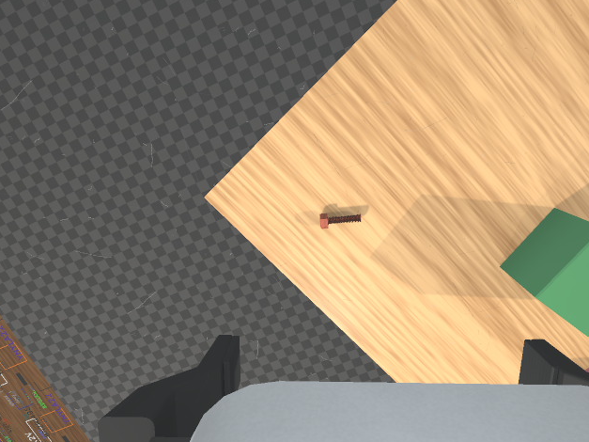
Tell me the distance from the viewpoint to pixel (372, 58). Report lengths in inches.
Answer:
about 12.6 inches
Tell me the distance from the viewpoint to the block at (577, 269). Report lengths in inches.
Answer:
about 11.3 inches
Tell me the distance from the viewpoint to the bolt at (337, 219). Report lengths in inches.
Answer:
about 13.8 inches
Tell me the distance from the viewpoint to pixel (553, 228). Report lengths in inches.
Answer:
about 12.8 inches
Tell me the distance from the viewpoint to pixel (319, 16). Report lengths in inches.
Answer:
about 12.4 inches
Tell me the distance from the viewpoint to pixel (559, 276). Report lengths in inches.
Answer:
about 11.4 inches
